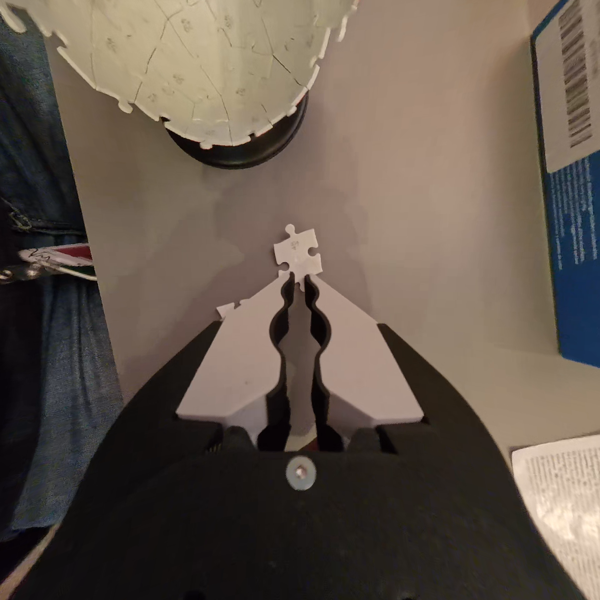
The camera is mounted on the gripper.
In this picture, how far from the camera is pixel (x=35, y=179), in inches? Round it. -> 8
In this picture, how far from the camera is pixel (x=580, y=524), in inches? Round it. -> 6
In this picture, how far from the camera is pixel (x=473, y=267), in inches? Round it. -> 6
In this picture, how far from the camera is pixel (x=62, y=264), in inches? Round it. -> 7
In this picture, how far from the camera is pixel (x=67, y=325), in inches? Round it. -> 7
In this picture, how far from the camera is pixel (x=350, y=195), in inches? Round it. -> 6
